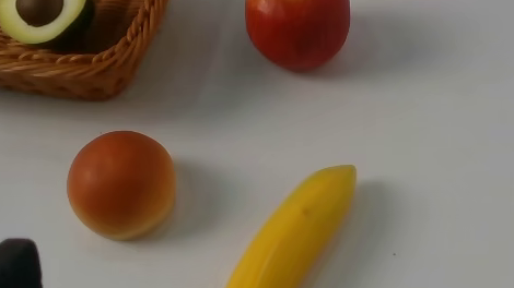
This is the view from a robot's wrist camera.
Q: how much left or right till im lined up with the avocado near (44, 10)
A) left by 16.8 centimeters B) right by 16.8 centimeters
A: A)
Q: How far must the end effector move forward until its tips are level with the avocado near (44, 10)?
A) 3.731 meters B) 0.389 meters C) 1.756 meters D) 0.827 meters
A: B)
